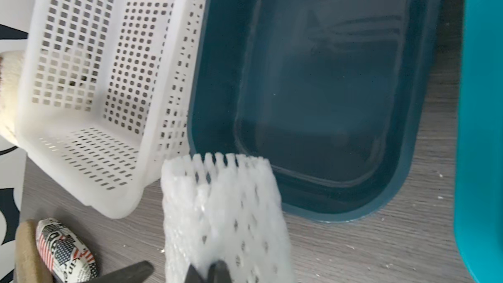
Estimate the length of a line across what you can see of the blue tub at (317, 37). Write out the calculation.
Physical size ≈ 16.0 cm
Edge pixels: (205, 15), (433, 49)
Size in pixels = √((433 − 205)² + (49 − 15)²) = 231 px
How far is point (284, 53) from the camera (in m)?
0.271
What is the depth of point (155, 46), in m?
0.368
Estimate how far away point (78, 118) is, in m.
0.406
